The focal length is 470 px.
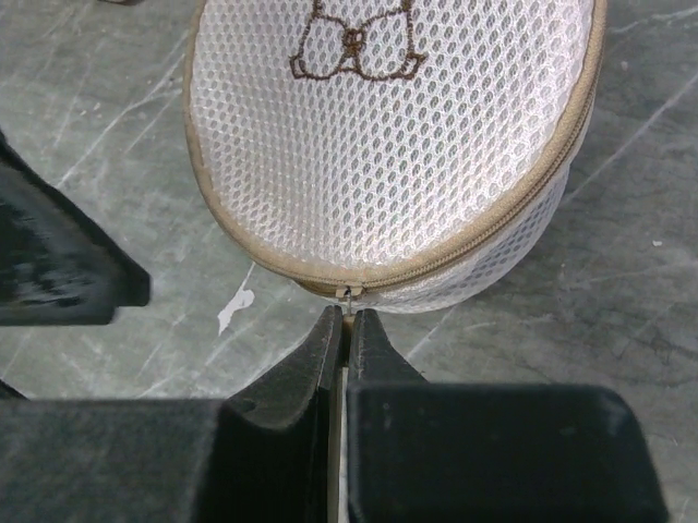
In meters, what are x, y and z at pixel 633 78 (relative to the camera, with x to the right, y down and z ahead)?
(0.163, -0.105, 0.261)

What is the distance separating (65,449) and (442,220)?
116 mm

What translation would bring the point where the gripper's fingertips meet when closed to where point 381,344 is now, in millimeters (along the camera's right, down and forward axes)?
(6, 1, -43)

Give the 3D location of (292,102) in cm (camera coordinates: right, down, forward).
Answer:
(-1.9, -5.5, 16.5)

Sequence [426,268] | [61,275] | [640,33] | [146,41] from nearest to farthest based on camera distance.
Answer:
[61,275], [426,268], [640,33], [146,41]

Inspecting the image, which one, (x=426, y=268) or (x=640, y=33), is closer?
(x=426, y=268)

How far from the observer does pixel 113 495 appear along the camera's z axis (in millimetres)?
30

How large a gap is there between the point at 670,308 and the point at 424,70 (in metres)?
0.18

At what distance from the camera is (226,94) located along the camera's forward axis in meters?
0.17

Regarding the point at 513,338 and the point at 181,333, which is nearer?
the point at 513,338

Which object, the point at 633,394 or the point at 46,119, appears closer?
the point at 633,394

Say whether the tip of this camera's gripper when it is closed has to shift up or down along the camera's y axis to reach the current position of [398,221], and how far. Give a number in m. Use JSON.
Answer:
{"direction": "up", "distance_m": 0.030}

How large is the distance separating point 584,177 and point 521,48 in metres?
0.15

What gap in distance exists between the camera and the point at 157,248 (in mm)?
332

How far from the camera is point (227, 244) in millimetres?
316

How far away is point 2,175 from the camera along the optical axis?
0.312 feet

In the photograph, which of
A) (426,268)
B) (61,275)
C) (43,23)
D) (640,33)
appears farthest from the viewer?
(43,23)

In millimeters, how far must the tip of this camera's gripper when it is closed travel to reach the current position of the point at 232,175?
68

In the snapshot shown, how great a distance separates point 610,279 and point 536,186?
0.495ft

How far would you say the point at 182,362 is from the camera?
306mm

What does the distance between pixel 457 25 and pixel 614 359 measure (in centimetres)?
18.2

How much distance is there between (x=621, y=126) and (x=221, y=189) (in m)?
0.22

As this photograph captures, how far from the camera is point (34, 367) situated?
0.34 meters

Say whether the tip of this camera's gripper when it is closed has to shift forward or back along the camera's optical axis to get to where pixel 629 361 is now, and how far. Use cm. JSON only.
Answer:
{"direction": "forward", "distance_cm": 8.0}

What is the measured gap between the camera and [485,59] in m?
0.14

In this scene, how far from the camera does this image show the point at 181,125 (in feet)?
1.15

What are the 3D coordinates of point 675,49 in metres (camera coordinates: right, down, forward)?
(0.186, -0.121, 0.258)
